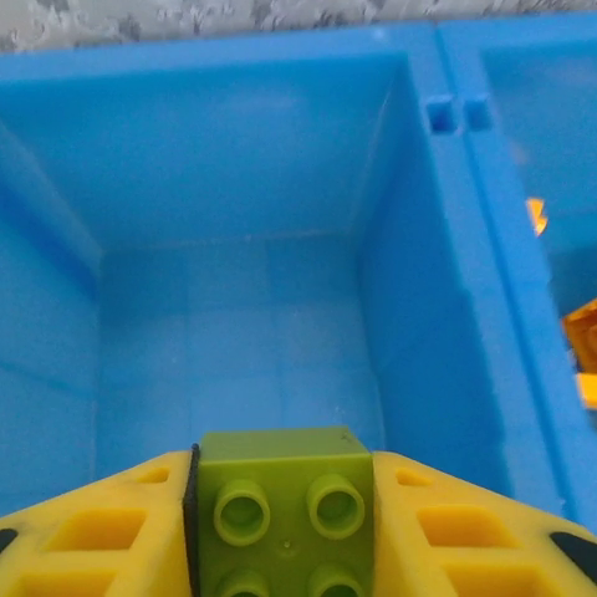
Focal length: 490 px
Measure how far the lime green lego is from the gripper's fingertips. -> 0.6 in
